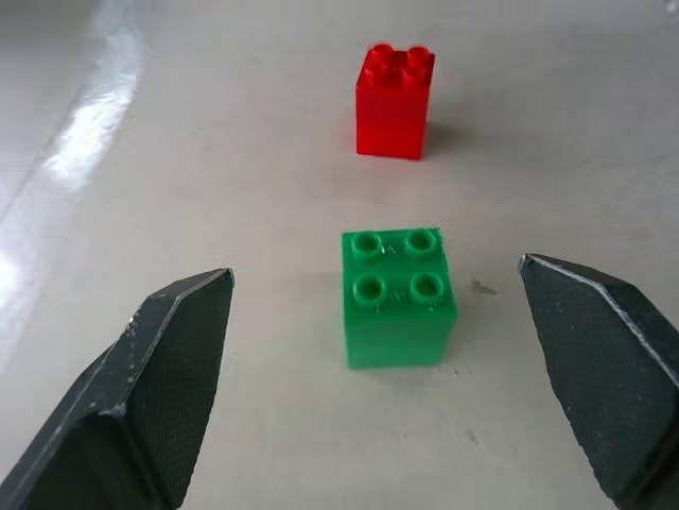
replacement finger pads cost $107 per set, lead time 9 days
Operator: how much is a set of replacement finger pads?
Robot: A set of replacement finger pads costs $107.
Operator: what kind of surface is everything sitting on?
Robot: It's a smooth, light grey surface with some shine and a few scuffs.
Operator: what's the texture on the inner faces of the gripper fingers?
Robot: They have a fine, grid-like textured surface.
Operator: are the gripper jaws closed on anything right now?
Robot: No, they're open.
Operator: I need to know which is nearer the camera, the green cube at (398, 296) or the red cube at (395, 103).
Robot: green cube
